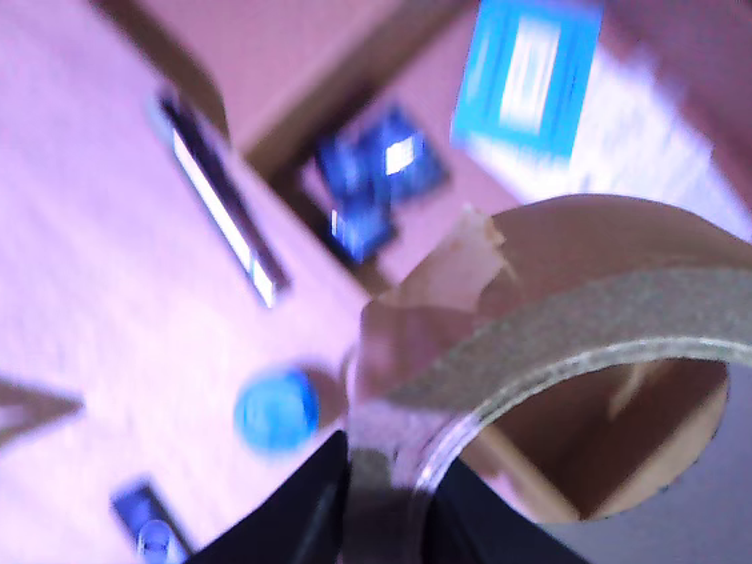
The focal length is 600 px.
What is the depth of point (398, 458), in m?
0.102
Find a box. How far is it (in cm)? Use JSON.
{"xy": [339, 80], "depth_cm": 26.7}
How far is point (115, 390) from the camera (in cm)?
30.2
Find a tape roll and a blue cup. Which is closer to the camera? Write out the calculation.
Tape roll: pixel (564, 362), depth ≈ 9.3 cm
Blue cup: pixel (274, 407), depth ≈ 26.3 cm
Comparison: 9.3 < 26.3
Closer to the camera: tape roll
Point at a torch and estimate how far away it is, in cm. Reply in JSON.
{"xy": [220, 200], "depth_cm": 29.7}
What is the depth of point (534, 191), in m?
0.315
